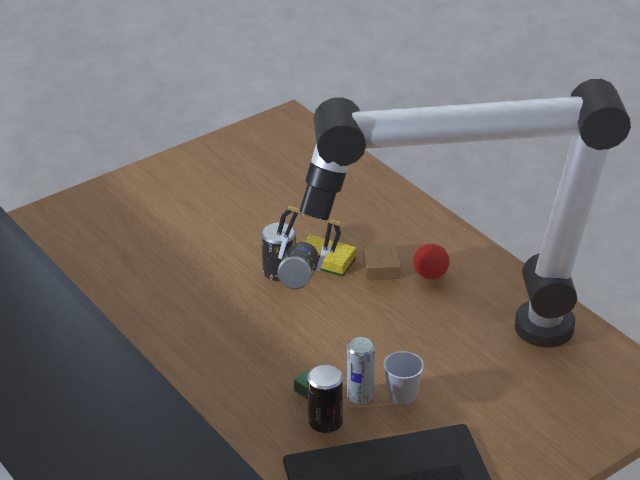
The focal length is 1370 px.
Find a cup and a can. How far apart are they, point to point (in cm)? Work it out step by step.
Cup: pixel (403, 376), depth ≈ 268.9 cm
Can: pixel (325, 399), depth ≈ 254.2 cm
Gap in the image plane ≈ 15.6 cm
Depth gap = 268.9 - 254.2 = 14.7 cm
Distance = √(gap in the image plane² + depth gap²) = √(15.6² + 14.7²) = 21.4 cm
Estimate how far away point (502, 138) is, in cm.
254.7
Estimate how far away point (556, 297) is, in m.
2.72
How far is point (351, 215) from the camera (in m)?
3.16
